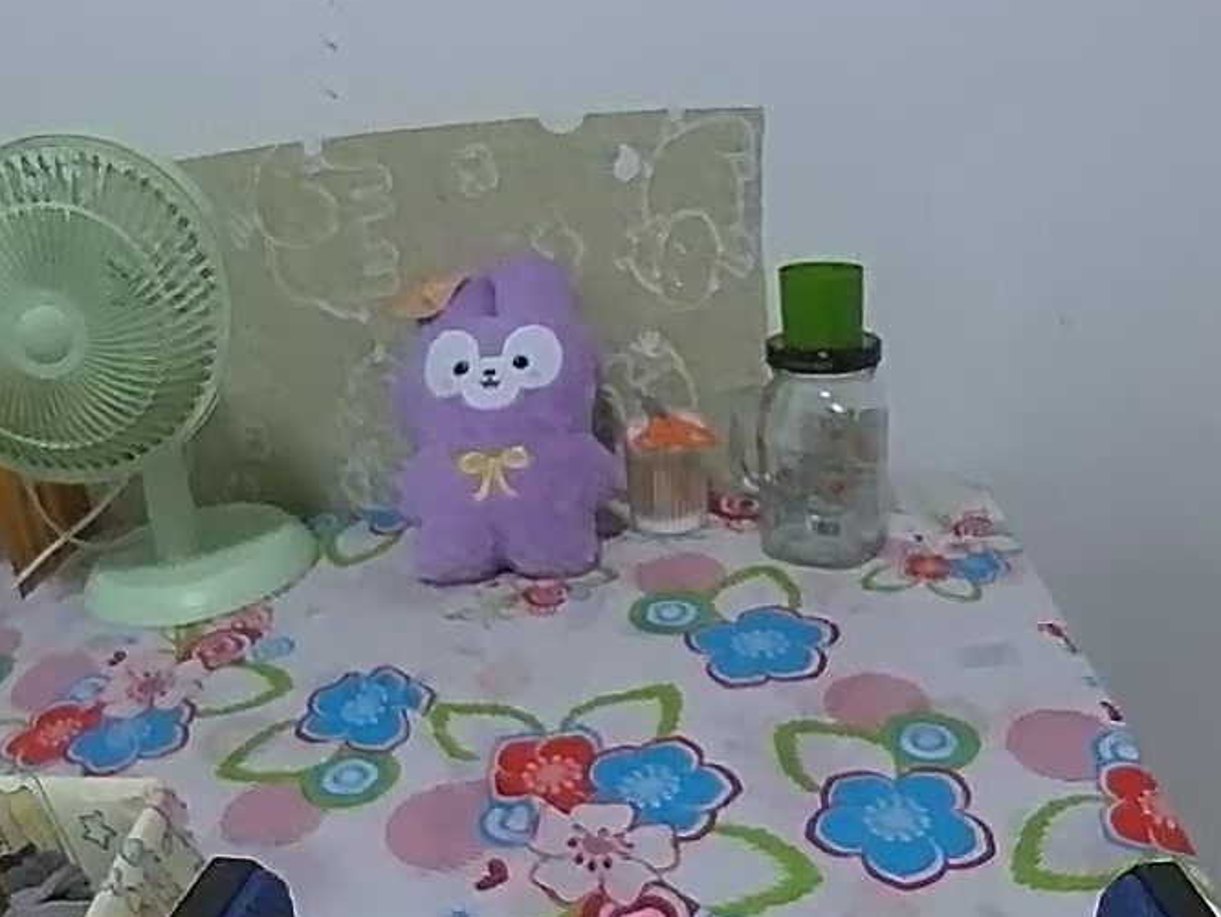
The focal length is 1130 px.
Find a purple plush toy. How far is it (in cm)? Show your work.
Pixel: (512, 475)
Endpoints: (402, 422), (592, 413)
Apparent size = √((592 − 402)² + (422 − 413)²) = 190 px
Actual size ≈ 12.8 cm
Depth = focal length × actual size / apparent size = 1130 × 12.8 / 190 = 76.1 cm
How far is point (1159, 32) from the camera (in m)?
0.716
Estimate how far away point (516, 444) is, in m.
0.713
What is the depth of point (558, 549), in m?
0.724
